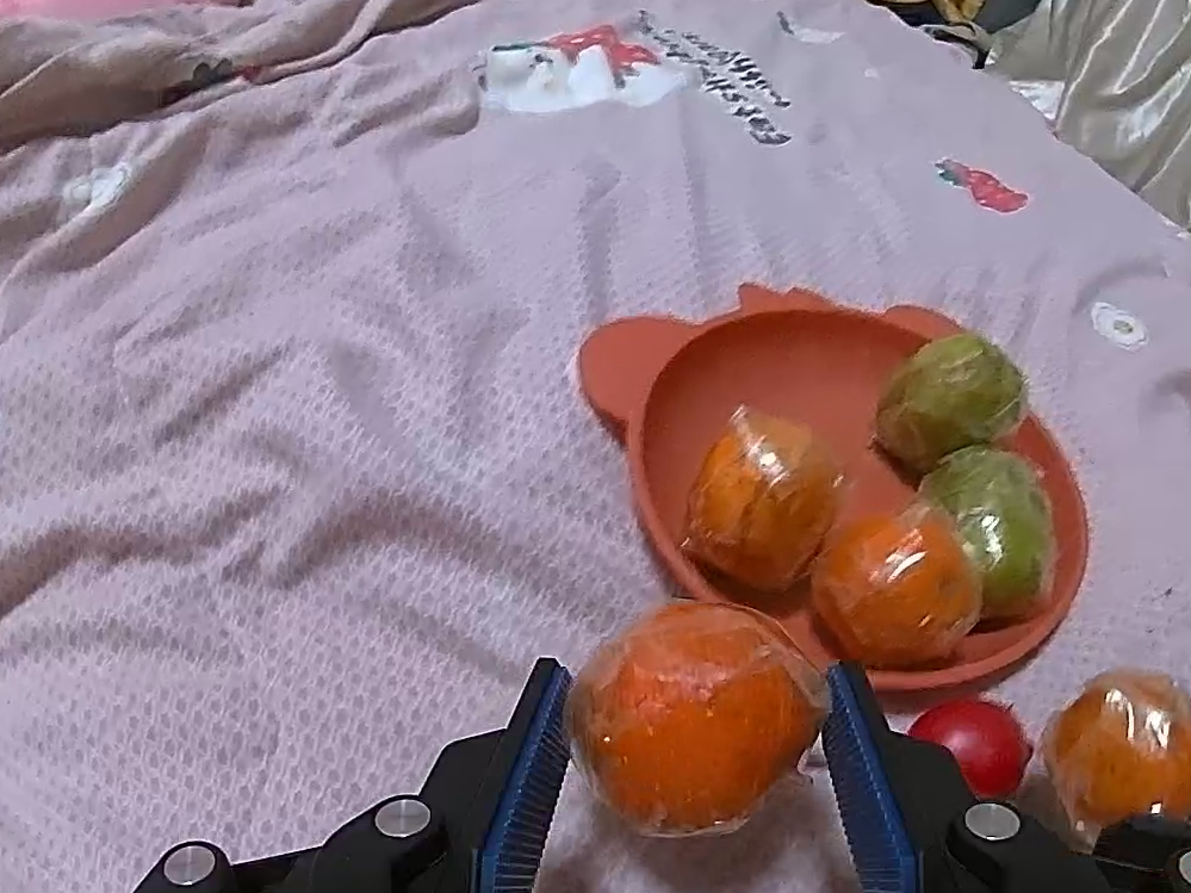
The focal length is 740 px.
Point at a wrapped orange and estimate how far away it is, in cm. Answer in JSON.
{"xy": [695, 729], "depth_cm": 10.0}
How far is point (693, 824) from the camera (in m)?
0.101
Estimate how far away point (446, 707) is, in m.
0.154
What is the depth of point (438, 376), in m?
0.196
